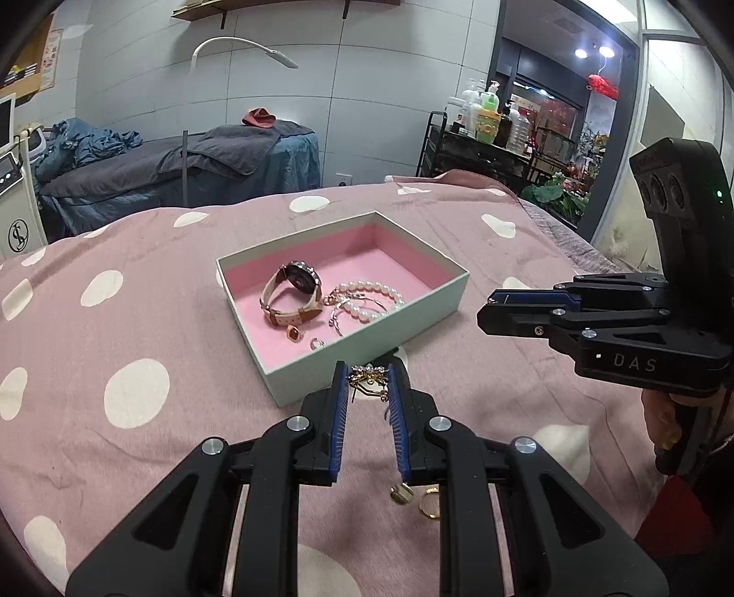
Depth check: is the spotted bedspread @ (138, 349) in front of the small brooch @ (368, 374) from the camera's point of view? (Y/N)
N
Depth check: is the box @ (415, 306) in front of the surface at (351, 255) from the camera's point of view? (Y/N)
Y
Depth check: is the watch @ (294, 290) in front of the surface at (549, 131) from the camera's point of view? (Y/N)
Y
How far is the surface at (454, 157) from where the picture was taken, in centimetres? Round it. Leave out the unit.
83
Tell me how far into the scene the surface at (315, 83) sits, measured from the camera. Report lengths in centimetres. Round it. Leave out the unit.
108
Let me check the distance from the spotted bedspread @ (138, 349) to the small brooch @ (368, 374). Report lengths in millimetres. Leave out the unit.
218
